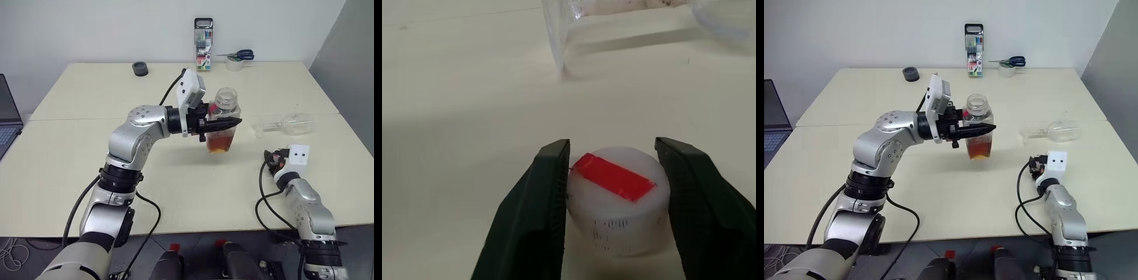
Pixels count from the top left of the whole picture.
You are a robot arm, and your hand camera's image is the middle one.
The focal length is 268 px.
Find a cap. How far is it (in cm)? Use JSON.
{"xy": [618, 210], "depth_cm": 7.7}
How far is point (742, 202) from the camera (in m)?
0.064
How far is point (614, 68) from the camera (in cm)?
16.7
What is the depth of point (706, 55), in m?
0.166
